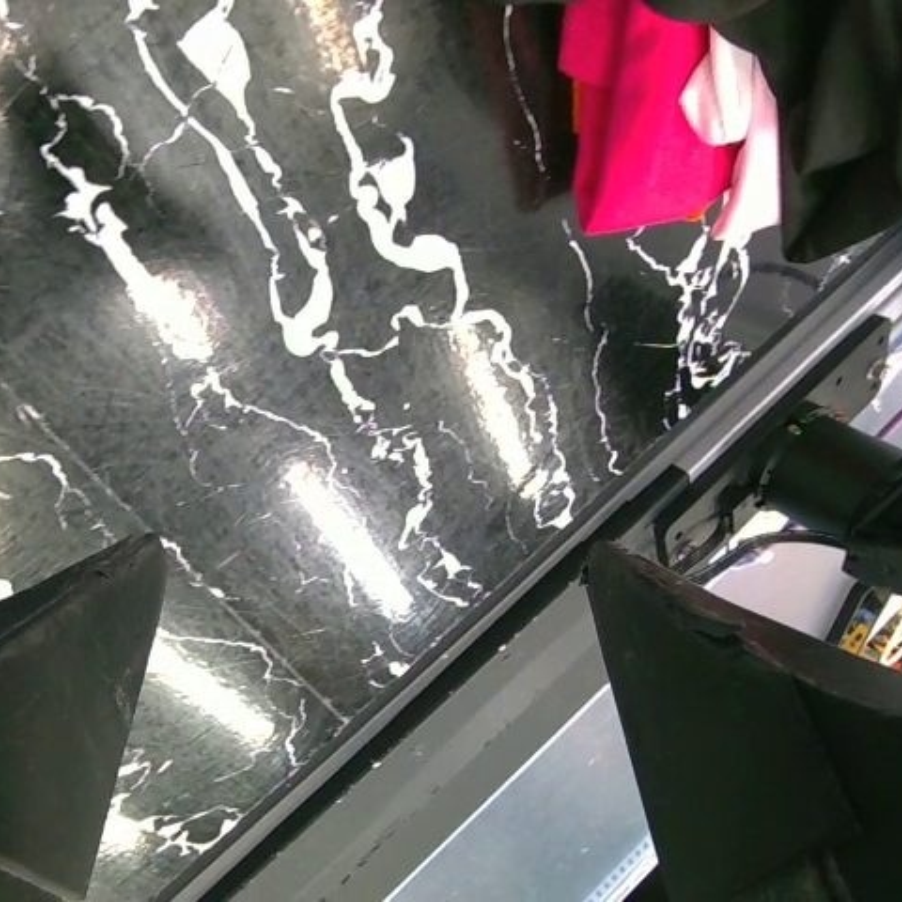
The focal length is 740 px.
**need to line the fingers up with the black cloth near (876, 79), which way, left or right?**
right

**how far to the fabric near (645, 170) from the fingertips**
15.7 centimetres

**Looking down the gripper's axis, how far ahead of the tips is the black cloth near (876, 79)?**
11.7 centimetres

